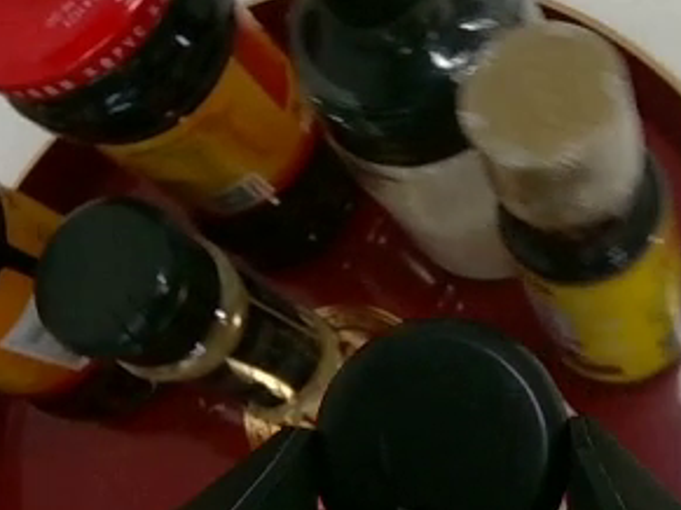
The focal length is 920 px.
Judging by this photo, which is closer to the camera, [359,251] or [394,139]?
[394,139]

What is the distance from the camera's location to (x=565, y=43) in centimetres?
15.3

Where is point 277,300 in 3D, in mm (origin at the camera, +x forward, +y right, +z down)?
(283, -18, 14)

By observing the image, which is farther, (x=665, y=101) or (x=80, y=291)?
(x=665, y=101)

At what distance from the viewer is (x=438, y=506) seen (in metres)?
0.138

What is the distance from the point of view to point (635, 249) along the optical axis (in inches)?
7.18

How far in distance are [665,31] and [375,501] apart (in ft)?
0.777

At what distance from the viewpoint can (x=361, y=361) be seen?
0.483 feet

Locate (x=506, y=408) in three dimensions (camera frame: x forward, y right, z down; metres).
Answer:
(0.139, 0.026, 0.024)

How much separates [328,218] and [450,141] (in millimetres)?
107

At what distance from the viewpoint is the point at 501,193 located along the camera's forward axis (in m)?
0.168

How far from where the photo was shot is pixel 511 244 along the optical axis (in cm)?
19.3

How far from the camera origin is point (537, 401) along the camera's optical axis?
0.139m

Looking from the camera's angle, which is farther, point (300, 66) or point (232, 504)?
point (300, 66)

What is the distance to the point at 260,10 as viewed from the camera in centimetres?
35.0

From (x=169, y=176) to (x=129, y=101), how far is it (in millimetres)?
41

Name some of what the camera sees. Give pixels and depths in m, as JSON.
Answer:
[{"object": "black-capped bottle", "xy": [438, 436], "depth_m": 0.141}]

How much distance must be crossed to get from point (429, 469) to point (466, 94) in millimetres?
63
